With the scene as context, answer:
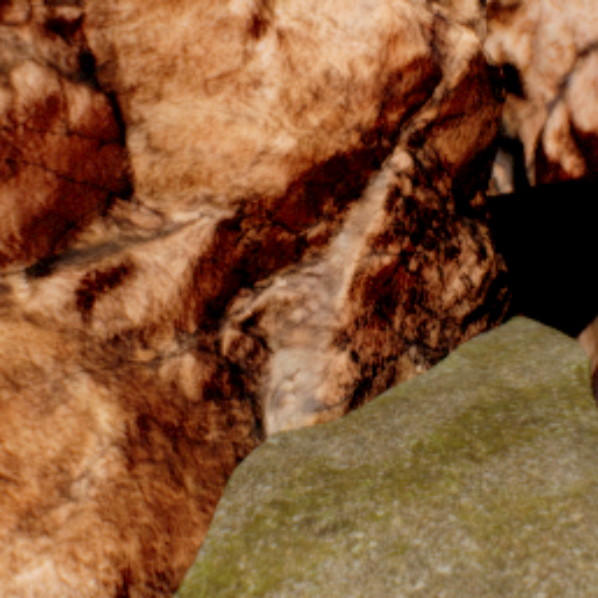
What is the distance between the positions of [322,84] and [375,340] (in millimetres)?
3720

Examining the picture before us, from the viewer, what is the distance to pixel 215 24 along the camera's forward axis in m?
7.56

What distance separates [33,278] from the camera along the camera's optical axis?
25.5 ft

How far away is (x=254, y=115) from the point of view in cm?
809

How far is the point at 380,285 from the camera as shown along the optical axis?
995cm

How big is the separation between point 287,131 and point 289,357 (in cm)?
316

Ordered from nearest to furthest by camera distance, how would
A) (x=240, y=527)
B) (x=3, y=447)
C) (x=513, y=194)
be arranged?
(x=3, y=447)
(x=240, y=527)
(x=513, y=194)

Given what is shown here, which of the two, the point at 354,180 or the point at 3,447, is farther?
the point at 354,180

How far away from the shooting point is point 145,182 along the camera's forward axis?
8.46m

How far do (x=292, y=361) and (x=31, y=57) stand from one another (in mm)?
4850

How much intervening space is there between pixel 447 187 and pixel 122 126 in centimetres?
439

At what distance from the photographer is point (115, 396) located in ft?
26.5

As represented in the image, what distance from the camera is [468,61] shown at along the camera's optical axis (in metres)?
8.92

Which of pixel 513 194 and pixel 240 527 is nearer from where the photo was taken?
pixel 240 527

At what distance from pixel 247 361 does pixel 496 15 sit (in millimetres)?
5684

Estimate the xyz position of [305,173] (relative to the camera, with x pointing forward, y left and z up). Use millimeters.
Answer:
(8694, -113, 1504)

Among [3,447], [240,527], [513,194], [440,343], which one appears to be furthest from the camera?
[440,343]

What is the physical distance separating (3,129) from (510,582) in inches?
251

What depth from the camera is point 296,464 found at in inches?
368

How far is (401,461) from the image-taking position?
29.5 ft

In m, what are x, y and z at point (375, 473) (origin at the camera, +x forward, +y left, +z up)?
(8.87, -0.94, -1.99)

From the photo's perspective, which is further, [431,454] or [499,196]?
[499,196]

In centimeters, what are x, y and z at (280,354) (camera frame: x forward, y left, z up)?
(999, 20, -69)
